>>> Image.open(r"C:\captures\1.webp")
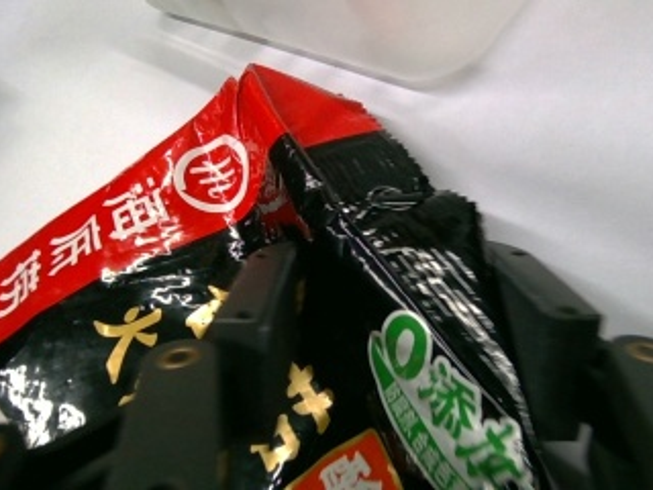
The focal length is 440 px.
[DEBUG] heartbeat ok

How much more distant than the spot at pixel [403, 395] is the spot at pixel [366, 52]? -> around 0.073 meters
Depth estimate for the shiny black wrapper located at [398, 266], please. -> around 0.077 meters
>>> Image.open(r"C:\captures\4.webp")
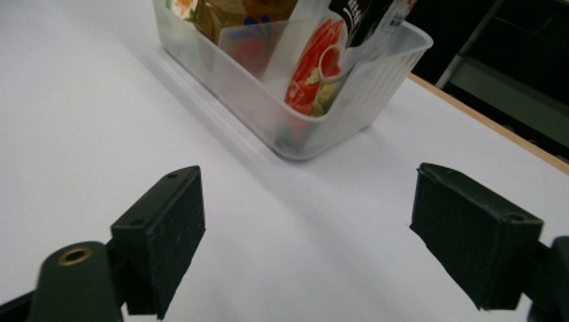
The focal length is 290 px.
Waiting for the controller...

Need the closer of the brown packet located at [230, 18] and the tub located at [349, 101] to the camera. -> the tub
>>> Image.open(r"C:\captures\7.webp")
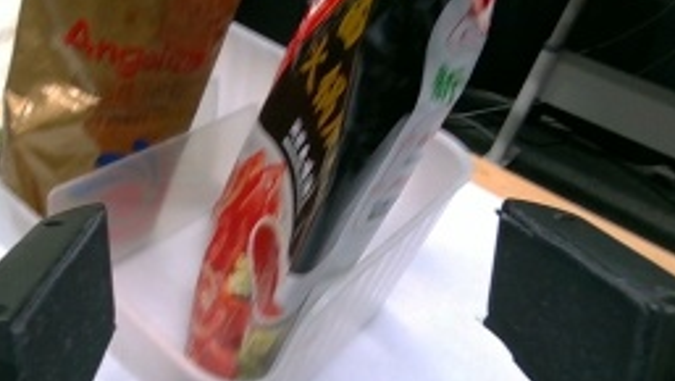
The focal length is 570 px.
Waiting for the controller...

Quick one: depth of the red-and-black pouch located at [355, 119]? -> around 0.129 meters
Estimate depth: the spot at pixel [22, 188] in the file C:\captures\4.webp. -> around 0.169 meters
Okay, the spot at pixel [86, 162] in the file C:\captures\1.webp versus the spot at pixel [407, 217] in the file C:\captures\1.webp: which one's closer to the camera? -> the spot at pixel [407, 217] in the file C:\captures\1.webp
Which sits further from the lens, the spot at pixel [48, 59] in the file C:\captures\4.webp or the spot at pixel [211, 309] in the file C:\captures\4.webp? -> the spot at pixel [48, 59] in the file C:\captures\4.webp
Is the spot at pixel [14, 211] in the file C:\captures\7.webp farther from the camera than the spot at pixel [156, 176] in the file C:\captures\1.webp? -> yes
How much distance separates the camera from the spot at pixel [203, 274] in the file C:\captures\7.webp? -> around 0.232 meters
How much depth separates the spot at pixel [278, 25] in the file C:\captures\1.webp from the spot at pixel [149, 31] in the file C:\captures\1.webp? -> around 0.089 meters
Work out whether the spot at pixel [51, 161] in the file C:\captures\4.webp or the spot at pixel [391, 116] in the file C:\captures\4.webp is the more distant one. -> the spot at pixel [391, 116] in the file C:\captures\4.webp
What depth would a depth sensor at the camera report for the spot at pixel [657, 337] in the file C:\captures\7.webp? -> around 0.072 meters
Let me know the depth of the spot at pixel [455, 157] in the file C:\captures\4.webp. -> around 0.294 meters
